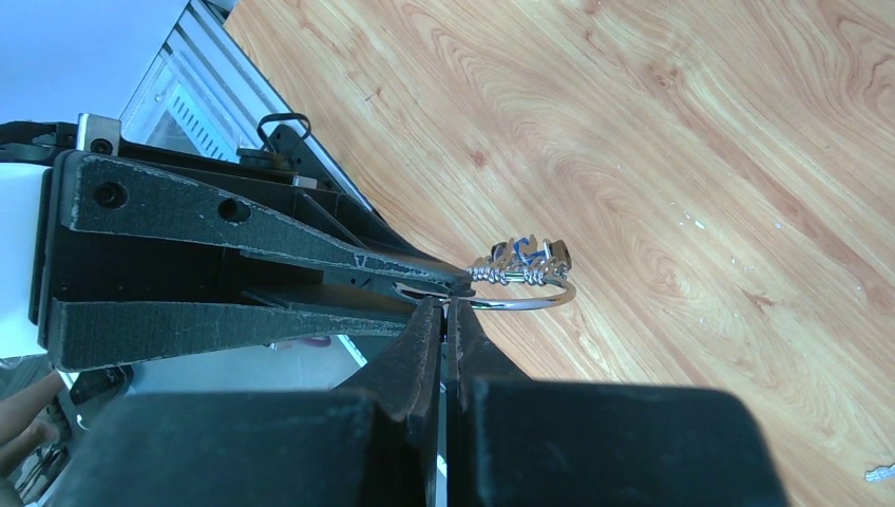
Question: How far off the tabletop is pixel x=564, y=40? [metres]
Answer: around 0.000 m

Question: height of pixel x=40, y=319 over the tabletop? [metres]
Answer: around 0.346 m

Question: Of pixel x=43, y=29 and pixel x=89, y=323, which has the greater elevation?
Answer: pixel x=89, y=323

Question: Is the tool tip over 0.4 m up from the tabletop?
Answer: no

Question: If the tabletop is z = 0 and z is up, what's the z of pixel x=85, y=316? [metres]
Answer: around 0.342 m

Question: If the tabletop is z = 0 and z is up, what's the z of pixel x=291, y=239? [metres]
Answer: around 0.304 m

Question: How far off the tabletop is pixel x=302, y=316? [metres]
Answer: around 0.301 m

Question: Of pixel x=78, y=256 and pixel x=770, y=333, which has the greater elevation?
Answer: pixel x=78, y=256

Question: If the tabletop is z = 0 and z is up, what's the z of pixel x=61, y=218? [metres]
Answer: around 0.344 m

